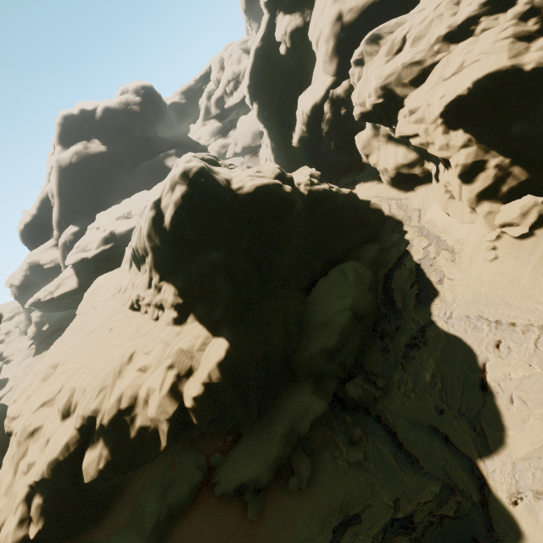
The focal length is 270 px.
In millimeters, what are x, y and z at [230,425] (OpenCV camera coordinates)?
(-1544, 5778, 10188)

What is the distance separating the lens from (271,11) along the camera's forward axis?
3422 centimetres

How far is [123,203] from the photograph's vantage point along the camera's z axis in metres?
61.6

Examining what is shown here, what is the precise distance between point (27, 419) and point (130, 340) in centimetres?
787

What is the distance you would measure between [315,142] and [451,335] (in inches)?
1177

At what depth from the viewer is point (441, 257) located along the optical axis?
48.2 ft

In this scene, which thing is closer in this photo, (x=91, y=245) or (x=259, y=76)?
(x=259, y=76)

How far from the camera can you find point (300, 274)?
17500 millimetres

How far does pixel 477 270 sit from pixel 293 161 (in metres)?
35.1

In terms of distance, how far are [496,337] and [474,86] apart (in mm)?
11360

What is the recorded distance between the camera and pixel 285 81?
1412 inches

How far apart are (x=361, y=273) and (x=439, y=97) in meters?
9.83

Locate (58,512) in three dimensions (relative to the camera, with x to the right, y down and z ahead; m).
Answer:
(-9.11, 10.34, 11.63)

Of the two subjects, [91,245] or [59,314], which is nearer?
[91,245]

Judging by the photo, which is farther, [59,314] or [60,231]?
[60,231]

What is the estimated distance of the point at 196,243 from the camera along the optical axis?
1185 centimetres

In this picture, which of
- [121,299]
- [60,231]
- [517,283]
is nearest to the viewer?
[517,283]

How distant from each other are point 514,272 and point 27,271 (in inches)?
3620

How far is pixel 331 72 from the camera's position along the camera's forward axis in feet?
90.0

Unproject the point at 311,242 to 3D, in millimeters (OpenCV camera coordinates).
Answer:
(2623, -1905, 17672)

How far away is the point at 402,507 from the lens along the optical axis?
8031 millimetres

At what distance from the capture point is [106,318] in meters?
18.0

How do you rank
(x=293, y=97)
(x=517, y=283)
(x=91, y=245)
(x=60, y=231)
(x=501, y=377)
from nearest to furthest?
(x=501, y=377) → (x=517, y=283) → (x=293, y=97) → (x=91, y=245) → (x=60, y=231)
